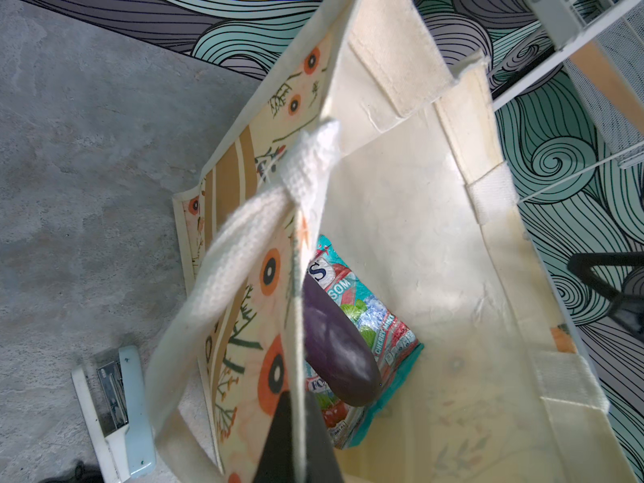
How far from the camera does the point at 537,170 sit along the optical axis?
74.7 centimetres

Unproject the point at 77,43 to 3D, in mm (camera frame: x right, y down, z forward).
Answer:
(-335, -254, 341)

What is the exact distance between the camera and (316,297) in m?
0.23

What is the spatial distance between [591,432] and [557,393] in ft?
0.08

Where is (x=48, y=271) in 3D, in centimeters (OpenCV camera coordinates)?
(-27.2, 2.8, 24.0)

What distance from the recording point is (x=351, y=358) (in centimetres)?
22.9

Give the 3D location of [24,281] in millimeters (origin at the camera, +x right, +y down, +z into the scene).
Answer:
(-284, 35, 227)

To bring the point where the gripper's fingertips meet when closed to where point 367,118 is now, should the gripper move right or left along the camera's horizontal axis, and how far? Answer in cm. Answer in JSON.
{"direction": "right", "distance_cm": 4.2}

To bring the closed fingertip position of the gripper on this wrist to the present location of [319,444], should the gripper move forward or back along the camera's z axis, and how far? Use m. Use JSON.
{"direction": "back", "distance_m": 0.025}

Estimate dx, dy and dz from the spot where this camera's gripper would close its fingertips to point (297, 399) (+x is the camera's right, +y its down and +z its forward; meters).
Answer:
(0.004, -0.012, -0.019)

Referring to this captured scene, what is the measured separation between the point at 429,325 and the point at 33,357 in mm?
380

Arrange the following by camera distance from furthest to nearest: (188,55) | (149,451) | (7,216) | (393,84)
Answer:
(188,55) > (7,216) > (149,451) > (393,84)

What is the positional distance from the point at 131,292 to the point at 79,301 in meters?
0.04

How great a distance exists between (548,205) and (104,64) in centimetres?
94.6

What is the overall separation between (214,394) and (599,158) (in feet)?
2.88

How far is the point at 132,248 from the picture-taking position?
290mm

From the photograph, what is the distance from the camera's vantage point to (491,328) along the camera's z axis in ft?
0.86

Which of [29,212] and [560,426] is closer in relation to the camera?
[560,426]

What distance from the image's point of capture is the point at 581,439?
213mm

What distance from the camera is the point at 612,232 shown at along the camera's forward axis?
25.68 inches

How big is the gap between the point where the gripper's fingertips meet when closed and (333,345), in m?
0.14

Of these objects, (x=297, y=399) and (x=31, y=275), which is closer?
(x=297, y=399)

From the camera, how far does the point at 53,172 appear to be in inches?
10.69

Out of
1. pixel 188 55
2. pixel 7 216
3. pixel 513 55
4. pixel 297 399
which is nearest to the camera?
pixel 297 399

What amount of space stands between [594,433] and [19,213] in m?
0.52

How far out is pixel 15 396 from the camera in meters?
0.20

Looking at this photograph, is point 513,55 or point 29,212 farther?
point 513,55
